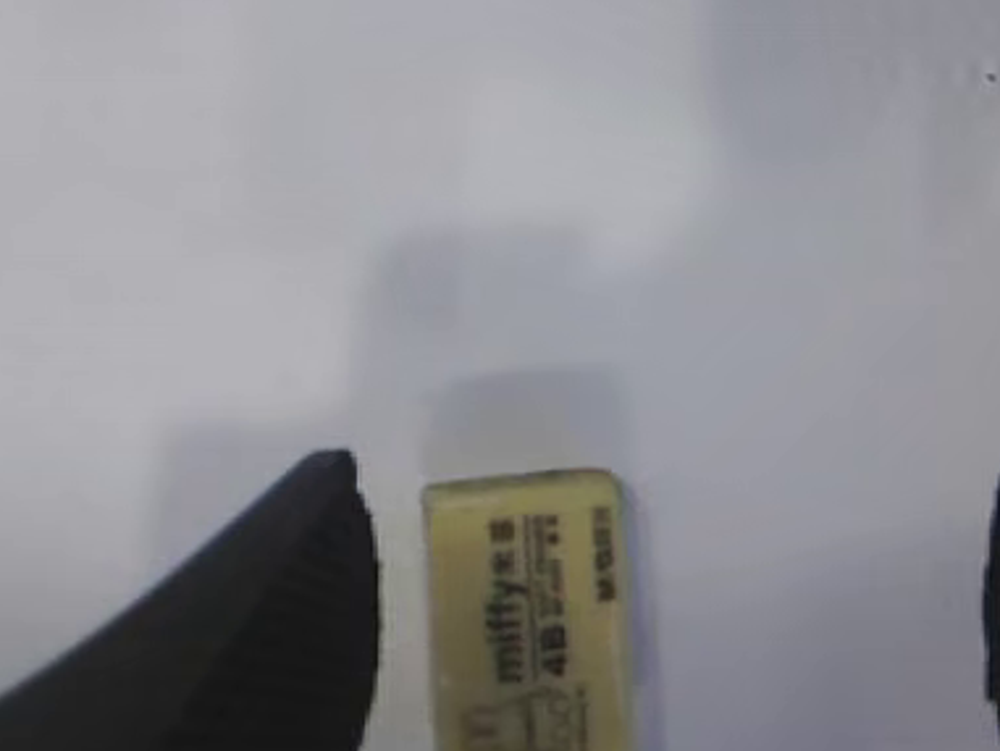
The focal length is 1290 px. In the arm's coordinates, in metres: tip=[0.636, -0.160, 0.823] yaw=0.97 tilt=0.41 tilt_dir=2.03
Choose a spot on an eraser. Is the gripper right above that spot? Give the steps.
Eraser: pixel (528, 623)
Going straight down, the gripper lands at: (607, 399)
Offset right in the image ≈ -0.012 m
Offset up in the image ≈ -0.021 m
Image right, in the arm's axes = (cos(yaw), sin(yaw)) = (cos(0.97), sin(0.97)) = (0.565, 0.825)
Image up, in the arm's axes = (-sin(yaw), cos(yaw)) = (-0.825, 0.565)
Move = offset right × image right + offset up × image up = -0.012 × (0.565, 0.825) + (-0.021) × (-0.825, 0.565) = (0.011, -0.022) m
Target = tip + move = (0.636, -0.160) + (0.011, -0.022) = (0.647, -0.182) m
Length of the move = √(0.011² + (-0.022)²) = 0.025 m
Lined up (within 0.02 m)? 0.025 ≥ 0.02, so no
